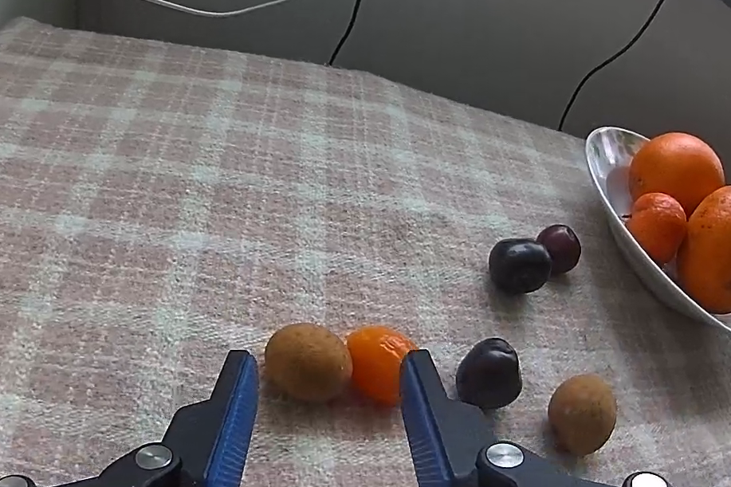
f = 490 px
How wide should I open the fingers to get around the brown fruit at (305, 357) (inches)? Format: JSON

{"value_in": 1.1}

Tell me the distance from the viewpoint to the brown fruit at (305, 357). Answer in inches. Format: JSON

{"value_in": 5.6}

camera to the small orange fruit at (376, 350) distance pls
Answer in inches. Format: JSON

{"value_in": 6.0}

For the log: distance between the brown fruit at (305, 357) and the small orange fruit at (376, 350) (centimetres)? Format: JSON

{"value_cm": 2.4}

